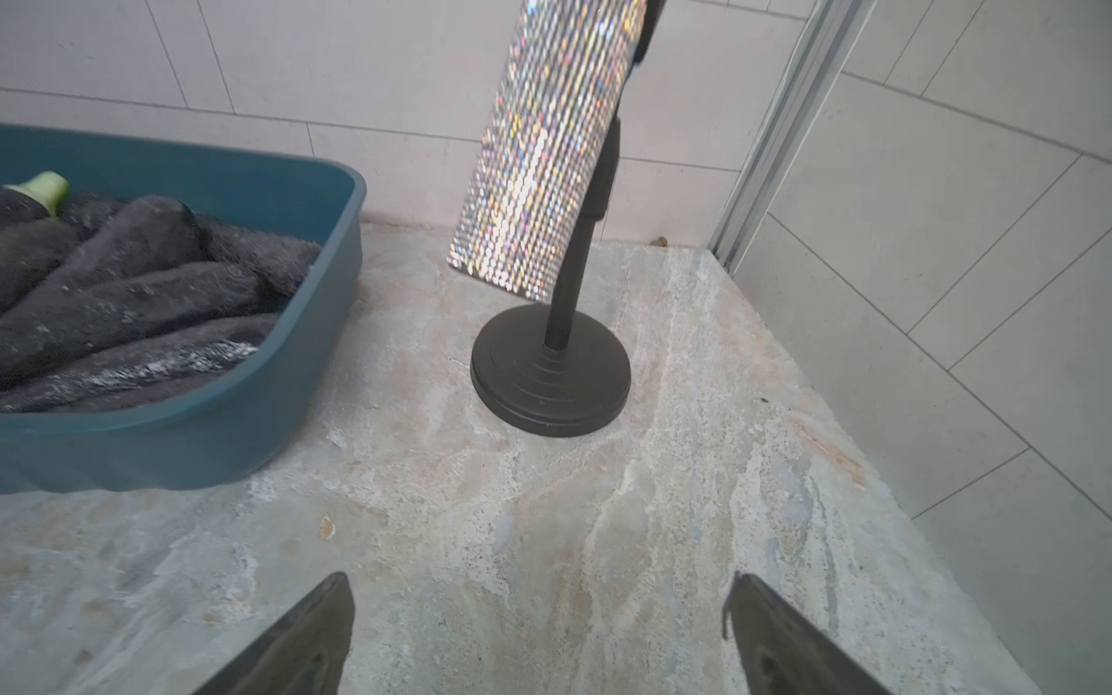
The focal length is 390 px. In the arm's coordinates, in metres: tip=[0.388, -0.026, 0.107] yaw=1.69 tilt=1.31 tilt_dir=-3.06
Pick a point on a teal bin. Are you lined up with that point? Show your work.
Teal bin: pixel (187, 442)
Where the gripper would land if it went straight down: (514, 690)
Error right in the image ≈ -0.137 m
Error up in the image ≈ 0.059 m
Image right, in the arm's axes = (cos(yaw), sin(yaw)) = (cos(1.69), sin(1.69)) = (-0.119, 0.993)
Image up, in the arm's axes = (-sin(yaw), cos(yaw)) = (-0.993, -0.119)
Move = error right * image right + error up * image up = -0.137 * (-0.119, 0.993) + 0.059 * (-0.993, -0.119) = (-0.042, -0.143) m
Goal = tip + move = (0.388, -0.026) + (-0.042, -0.143) = (0.346, -0.169) m
Length of the move = sqrt((-0.042)^2 + (-0.143)^2) = 0.149 m
Lined up (within 0.02 m)? 0.149 >= 0.02, so no
